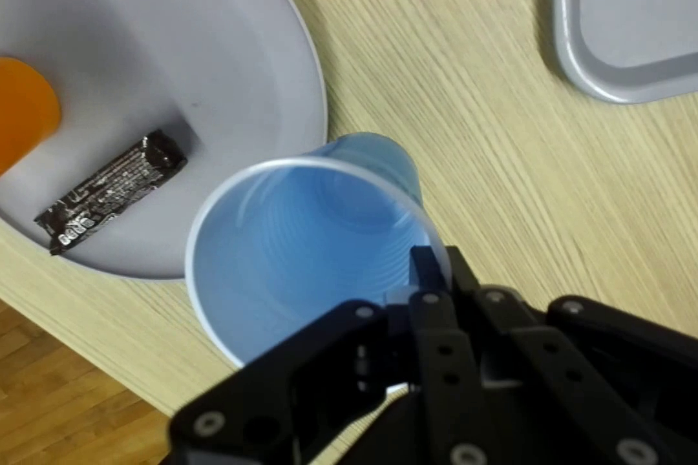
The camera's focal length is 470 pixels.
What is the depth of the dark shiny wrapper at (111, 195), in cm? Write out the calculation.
Actual size ≈ 3.1 cm
Endpoints: (95, 173), (123, 211)
Size in the image = √((123 - 95)² + (211 - 173)²) = 47 px
Depth = focal length · actual size / size in the image = 470 · 3.1 / 47 = 31.0 cm
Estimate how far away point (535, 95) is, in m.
0.315
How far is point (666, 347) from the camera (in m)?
0.103
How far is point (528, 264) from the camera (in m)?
0.381
